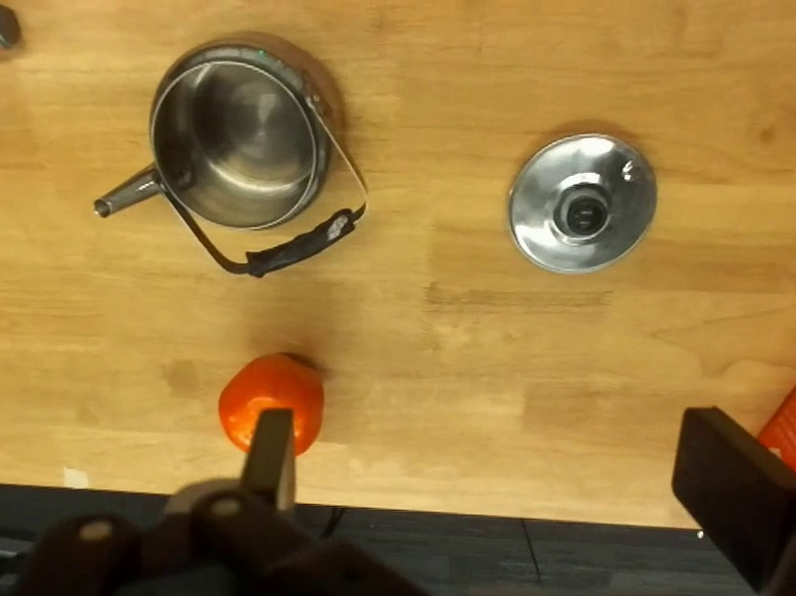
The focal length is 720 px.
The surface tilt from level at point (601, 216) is 5 deg.
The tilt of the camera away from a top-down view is 27 deg.
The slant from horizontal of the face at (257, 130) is 8 deg.
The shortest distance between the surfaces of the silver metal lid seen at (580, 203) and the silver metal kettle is 98 millimetres.
